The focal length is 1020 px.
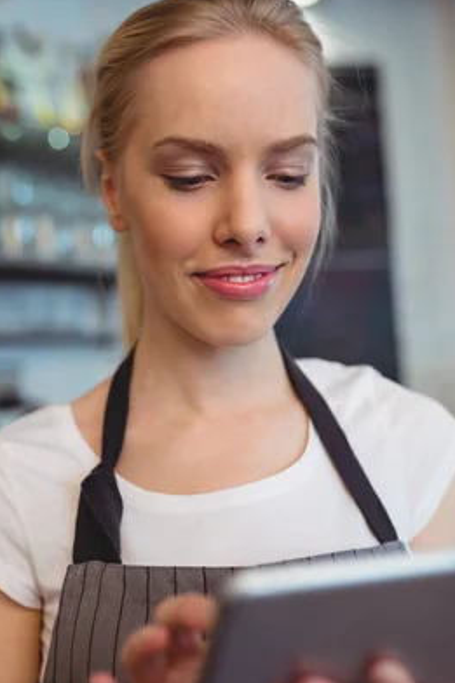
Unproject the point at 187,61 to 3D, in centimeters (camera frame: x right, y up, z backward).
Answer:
(-4, 27, -100)

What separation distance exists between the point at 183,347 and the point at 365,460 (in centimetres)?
23

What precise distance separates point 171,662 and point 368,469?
436 mm

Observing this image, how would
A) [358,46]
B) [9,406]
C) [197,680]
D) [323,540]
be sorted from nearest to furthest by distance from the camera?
1. [197,680]
2. [323,540]
3. [9,406]
4. [358,46]

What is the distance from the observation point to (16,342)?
3577mm

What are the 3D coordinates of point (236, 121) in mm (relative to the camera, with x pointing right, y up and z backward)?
(8, 204, -963)

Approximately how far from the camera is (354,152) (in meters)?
4.71

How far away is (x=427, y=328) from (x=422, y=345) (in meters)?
0.09

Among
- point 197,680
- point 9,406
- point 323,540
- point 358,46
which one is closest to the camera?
point 197,680

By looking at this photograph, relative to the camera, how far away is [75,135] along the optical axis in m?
3.60

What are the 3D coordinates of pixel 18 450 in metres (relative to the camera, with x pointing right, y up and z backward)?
(-0.22, -0.11, -1.06)

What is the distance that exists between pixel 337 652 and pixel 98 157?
745 mm

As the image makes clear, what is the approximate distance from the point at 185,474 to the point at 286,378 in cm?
18

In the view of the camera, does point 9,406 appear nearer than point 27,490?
No

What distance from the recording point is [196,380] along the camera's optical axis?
3.64 ft

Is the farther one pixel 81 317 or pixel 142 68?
pixel 81 317

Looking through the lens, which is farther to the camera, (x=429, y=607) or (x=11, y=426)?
(x=11, y=426)

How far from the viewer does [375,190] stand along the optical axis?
4817 millimetres

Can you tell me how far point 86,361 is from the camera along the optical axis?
410cm

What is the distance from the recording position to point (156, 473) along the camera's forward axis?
1.06 m

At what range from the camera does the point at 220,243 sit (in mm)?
977

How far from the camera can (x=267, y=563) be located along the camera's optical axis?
39.0 inches

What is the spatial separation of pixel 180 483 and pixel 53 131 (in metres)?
2.64
